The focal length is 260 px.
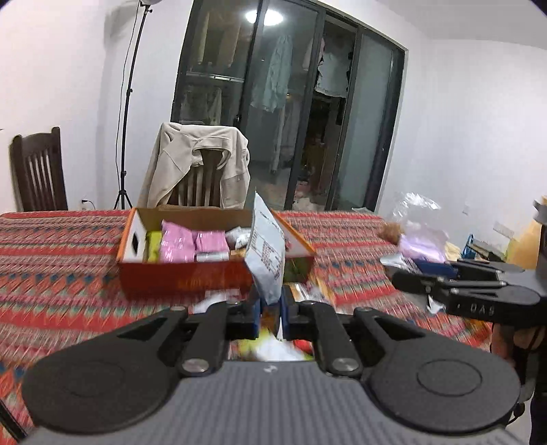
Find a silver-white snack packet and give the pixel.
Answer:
[267,249]

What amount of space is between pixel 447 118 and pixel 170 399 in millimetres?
3098

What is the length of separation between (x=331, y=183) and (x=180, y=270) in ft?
8.01

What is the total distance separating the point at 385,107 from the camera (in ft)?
7.96

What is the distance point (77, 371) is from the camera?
46 millimetres

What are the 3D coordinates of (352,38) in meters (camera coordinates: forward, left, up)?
(2.063, -0.859, 2.018)

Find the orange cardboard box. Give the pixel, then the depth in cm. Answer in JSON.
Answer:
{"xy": [181, 274], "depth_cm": 35.4}

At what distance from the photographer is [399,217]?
0.73m

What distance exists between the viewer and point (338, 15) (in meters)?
1.76

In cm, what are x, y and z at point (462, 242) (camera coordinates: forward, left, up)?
(212.2, -199.4, -14.6)

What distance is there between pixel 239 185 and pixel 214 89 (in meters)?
1.06

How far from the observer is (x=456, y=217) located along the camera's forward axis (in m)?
2.17

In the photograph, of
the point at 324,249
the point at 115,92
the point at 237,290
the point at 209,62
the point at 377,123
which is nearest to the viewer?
the point at 237,290

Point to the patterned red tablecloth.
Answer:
[51, 257]

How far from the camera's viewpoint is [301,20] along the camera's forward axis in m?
1.75

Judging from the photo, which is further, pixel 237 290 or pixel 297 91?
pixel 297 91

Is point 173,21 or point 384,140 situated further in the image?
point 384,140

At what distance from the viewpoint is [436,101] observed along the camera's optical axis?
2197 millimetres

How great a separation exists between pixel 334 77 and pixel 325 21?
87.7 centimetres

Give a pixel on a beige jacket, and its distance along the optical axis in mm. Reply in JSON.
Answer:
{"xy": [175, 154], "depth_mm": 1203}

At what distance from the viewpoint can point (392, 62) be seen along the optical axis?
7.257ft
